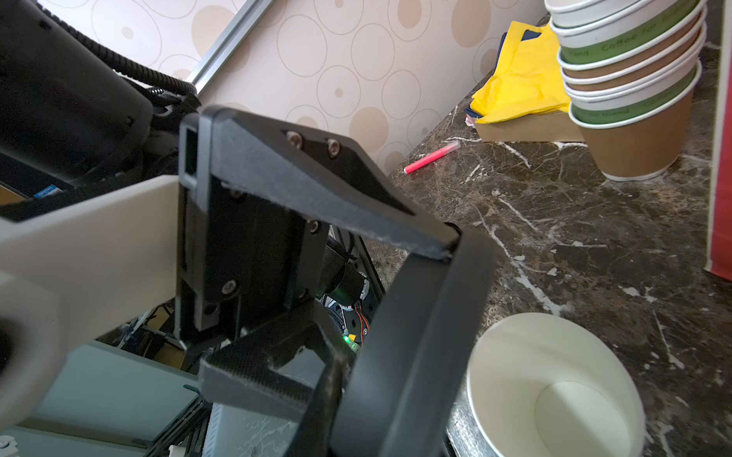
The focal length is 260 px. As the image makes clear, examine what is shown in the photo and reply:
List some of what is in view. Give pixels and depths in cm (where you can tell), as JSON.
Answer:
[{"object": "open paper cup", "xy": [559, 383], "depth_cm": 23.1}, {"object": "black lid", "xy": [416, 338]}]

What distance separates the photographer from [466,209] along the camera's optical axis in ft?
1.405

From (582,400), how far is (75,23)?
86.5 cm

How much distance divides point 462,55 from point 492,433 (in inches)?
28.79

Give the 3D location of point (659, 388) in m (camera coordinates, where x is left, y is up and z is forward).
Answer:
(-0.221, -0.113, 0.198)

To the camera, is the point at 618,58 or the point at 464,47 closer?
the point at 618,58

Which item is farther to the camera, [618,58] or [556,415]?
[556,415]

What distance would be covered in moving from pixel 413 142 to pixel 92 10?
67.6 cm

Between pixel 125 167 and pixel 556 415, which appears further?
pixel 556 415

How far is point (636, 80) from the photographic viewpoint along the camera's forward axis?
20.8 centimetres

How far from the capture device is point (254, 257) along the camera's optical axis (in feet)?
0.379

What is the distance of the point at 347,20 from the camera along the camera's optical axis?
55.5 cm

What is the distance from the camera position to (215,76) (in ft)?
1.750

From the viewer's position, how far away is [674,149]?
0.831 feet

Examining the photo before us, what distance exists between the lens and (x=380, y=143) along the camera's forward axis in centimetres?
69.3

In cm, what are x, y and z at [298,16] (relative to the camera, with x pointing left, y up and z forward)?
(13.9, 40.4, 53.0)

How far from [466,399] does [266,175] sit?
30.4cm

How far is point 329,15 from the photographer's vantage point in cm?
54.4
